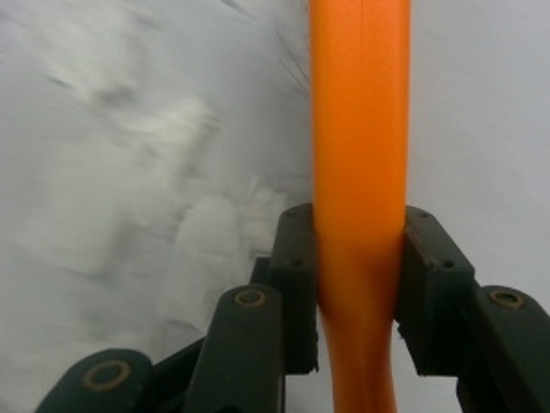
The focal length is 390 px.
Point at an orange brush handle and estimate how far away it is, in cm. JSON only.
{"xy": [360, 27], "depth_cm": 7.9}
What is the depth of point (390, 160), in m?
0.09
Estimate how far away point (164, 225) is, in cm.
15.2
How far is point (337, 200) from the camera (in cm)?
8.7
